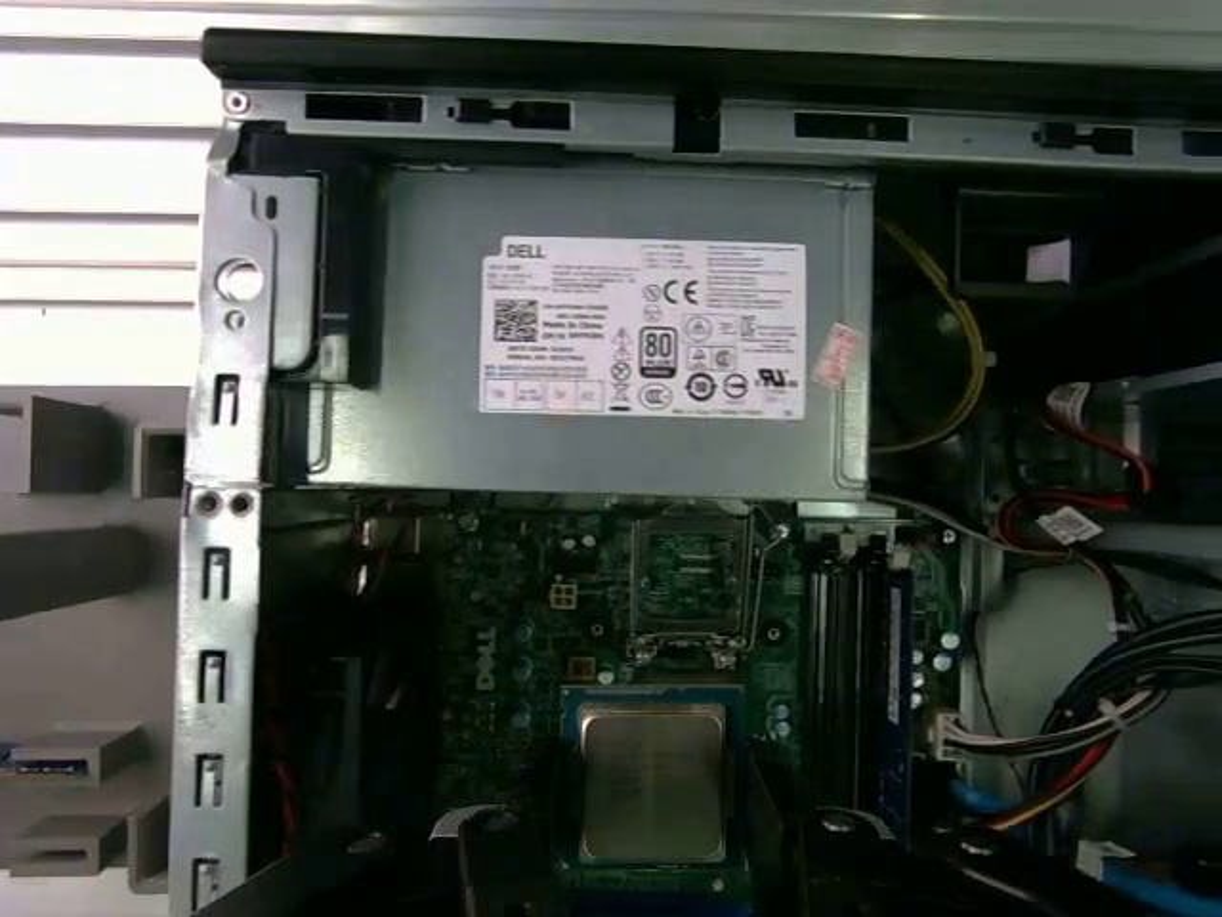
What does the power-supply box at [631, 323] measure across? around 7.8 centimeters
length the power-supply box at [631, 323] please around 11.6 centimeters
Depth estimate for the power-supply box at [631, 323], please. around 18.1 centimeters
